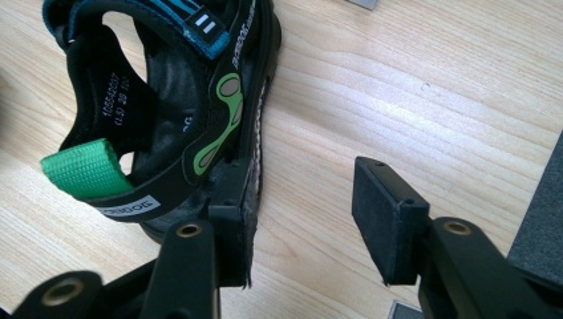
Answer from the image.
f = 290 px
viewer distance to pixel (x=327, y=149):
176 mm.
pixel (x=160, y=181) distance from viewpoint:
102 mm.
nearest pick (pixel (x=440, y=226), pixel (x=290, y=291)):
Pixel (x=440, y=226).
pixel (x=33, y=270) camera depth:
183 mm.
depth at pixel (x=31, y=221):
189 mm.
